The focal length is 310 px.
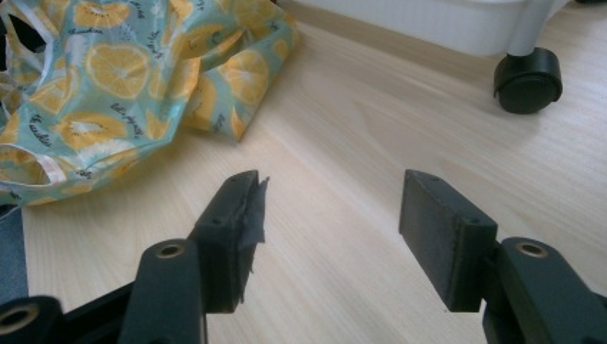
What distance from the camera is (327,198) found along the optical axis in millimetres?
193

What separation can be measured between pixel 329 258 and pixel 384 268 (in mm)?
29

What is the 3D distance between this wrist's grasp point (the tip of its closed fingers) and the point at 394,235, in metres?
0.077

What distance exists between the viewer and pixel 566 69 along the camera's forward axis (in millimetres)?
222

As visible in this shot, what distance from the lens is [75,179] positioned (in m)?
0.183

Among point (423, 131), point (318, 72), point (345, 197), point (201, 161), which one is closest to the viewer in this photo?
point (345, 197)

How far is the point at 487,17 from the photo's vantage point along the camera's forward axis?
0.174m

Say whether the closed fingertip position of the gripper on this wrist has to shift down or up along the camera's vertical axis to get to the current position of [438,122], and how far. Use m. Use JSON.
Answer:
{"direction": "up", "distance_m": 0.041}

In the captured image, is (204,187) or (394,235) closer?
(394,235)

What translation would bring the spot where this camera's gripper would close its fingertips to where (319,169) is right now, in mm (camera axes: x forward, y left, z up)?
(96, -3, 8)

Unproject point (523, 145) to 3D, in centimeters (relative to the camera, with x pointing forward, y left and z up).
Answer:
(19.1, -13.6, 1.6)

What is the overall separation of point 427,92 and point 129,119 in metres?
0.221

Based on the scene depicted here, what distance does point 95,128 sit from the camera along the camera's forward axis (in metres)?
0.210

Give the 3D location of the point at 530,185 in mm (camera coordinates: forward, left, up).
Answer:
(174, -128, -8)

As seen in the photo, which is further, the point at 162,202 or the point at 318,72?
the point at 318,72

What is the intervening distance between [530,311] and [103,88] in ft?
0.892

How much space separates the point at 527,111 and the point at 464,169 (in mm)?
64

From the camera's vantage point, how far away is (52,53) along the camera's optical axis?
0.265 m

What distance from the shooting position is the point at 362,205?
0.186 metres

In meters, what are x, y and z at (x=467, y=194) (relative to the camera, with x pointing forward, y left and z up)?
(0.178, -0.094, -0.013)

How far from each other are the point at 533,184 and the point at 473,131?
49mm

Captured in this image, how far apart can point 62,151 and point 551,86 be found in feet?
0.986

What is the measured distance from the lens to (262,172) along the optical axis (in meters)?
0.216

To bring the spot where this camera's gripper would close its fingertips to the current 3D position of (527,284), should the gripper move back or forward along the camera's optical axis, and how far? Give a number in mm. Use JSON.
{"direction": "back", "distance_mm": 57}

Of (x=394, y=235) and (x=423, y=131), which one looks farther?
(x=423, y=131)

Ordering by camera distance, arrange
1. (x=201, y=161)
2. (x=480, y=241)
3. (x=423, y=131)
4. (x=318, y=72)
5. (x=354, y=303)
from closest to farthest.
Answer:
(x=480, y=241) < (x=354, y=303) < (x=423, y=131) < (x=201, y=161) < (x=318, y=72)

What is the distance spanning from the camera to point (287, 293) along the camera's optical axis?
0.532 feet
